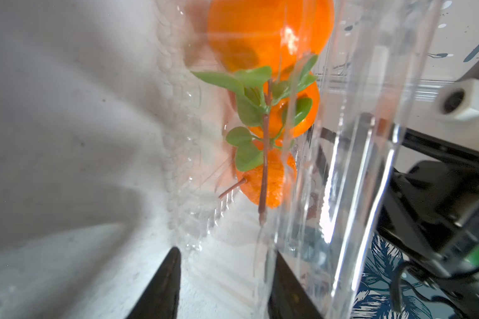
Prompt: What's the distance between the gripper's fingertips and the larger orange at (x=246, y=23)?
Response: 92 mm

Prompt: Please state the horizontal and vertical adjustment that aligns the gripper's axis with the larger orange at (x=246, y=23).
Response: right by 9 mm, then up by 87 mm

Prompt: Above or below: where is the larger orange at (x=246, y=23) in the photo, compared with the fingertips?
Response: above

